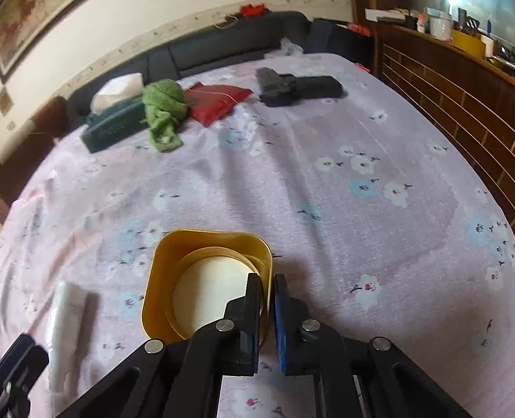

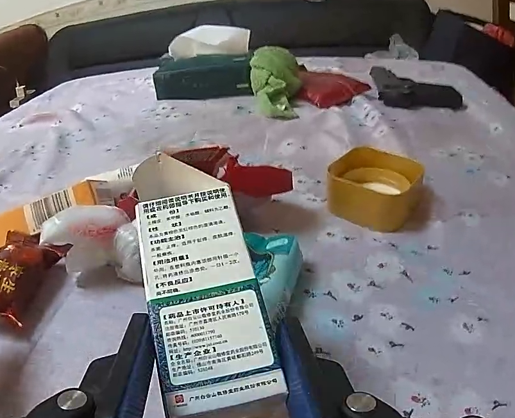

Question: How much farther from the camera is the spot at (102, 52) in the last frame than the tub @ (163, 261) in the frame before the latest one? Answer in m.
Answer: 1.526

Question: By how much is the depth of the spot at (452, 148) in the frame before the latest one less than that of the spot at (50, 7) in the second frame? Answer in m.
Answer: 1.602

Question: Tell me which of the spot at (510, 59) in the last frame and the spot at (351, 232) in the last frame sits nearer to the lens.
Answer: spot at (351, 232) in the last frame

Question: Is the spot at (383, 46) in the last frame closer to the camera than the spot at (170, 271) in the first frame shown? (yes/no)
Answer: no

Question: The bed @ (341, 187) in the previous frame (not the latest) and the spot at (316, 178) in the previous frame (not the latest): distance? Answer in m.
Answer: 0.023

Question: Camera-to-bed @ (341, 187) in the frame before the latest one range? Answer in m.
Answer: 0.175

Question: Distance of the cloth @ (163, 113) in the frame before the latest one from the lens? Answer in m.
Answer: 0.275

